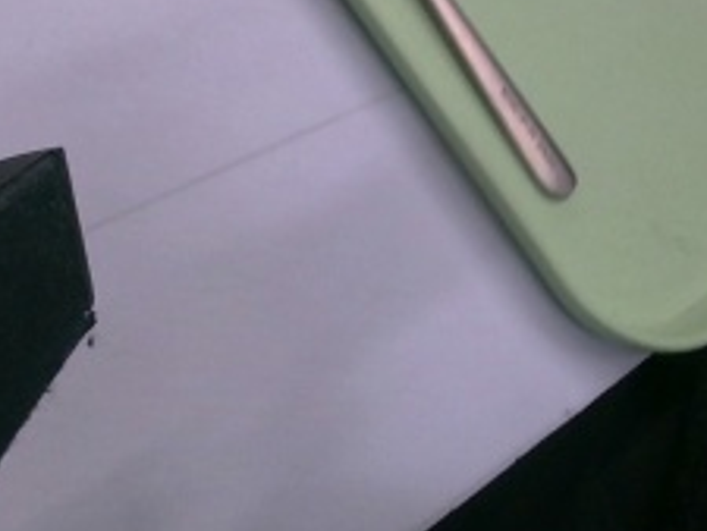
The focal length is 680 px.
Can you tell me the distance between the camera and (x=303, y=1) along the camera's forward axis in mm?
213

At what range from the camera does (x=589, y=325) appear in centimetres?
18.7

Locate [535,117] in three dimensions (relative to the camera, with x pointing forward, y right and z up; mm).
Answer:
(213, 58, 47)

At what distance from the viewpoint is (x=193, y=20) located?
0.20 m

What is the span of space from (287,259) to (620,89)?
5.10 inches

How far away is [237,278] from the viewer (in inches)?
6.97

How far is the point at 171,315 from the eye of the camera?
17.0 cm

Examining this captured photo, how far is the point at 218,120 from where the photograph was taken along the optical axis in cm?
19.2

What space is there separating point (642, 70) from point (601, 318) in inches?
3.92

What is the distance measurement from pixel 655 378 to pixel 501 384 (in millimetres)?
102

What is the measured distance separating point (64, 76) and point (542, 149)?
140 mm

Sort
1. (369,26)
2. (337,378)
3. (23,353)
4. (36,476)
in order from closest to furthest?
(23,353), (36,476), (337,378), (369,26)

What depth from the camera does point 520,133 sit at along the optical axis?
0.21 metres

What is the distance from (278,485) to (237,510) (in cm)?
1.1

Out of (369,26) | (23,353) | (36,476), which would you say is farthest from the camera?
(369,26)

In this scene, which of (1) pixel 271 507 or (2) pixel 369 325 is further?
(2) pixel 369 325

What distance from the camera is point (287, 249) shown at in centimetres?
18.3

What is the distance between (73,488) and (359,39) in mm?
149

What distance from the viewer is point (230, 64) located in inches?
7.86

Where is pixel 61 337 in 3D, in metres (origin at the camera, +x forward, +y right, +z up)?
(0.085, -0.036, -0.009)

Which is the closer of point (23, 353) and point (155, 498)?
point (23, 353)

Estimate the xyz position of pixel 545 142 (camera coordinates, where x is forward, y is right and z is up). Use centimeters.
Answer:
(21.0, 6.0, 3.8)

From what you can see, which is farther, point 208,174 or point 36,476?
point 208,174
